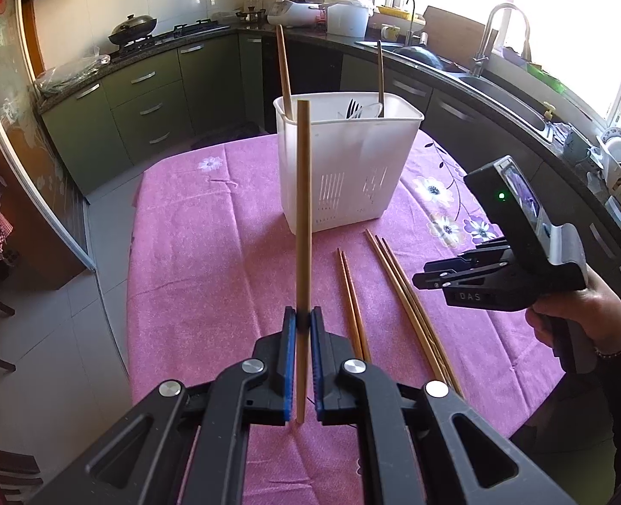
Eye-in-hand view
When pixel (244, 416) and pixel (94, 314) are compared by distance to the camera, the closer is pixel (244, 416).
Weighing pixel (222, 265) against pixel (338, 455) for camera distance, the nearer is pixel (338, 455).
Looking through the camera, the purple flowered tablecloth @ (201, 270) is about 29 centimeters away.
Looking at pixel (403, 253) and the white slotted utensil holder @ (346, 175), the one further back is pixel (403, 253).
From the lens, pixel (127, 146) is about 124 centimeters away.
Seen from the camera, pixel (400, 409) lies at a depth of 6 centimeters.
